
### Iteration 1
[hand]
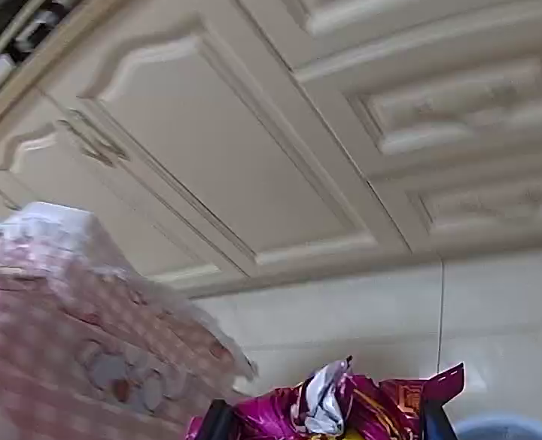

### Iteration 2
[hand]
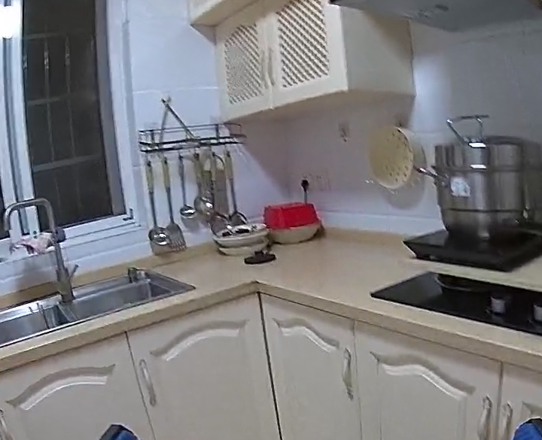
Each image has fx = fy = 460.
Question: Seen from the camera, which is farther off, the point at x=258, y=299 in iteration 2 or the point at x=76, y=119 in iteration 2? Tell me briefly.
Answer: The point at x=76, y=119 in iteration 2 is deeper.

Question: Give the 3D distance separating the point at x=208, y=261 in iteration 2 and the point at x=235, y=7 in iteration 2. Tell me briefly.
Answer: My estimate is 1004 millimeters.

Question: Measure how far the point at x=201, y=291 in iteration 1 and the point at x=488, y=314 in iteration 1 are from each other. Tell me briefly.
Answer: Close to 758 millimeters.

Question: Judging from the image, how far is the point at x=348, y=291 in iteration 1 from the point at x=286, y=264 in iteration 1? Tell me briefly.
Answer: Close to 155 millimeters.

